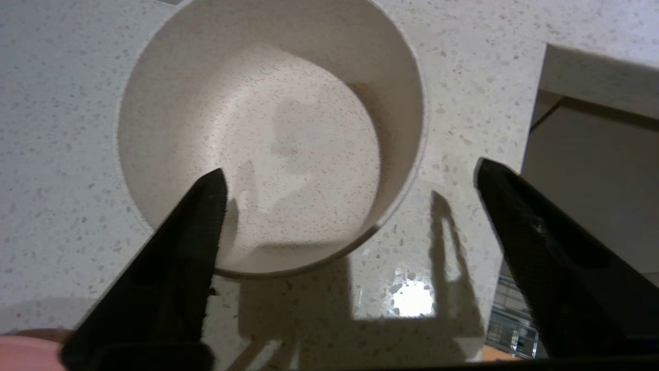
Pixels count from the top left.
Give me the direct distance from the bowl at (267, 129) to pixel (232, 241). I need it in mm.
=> 63 mm
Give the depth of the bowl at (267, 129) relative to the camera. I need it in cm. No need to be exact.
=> 18 cm
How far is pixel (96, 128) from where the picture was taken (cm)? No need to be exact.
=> 19 cm
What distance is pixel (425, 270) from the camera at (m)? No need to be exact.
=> 0.16 m
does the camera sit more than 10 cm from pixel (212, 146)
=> yes
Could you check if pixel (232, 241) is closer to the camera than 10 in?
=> yes
